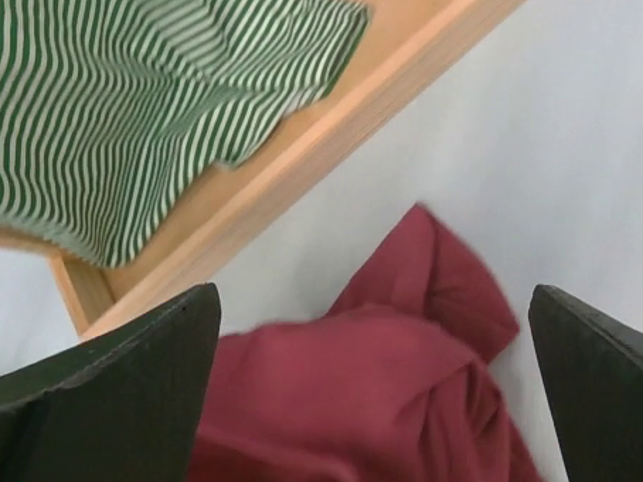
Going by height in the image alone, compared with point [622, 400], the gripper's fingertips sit higher.
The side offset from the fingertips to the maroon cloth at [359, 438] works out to 1 cm left.
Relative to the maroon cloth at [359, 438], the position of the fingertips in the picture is higher.
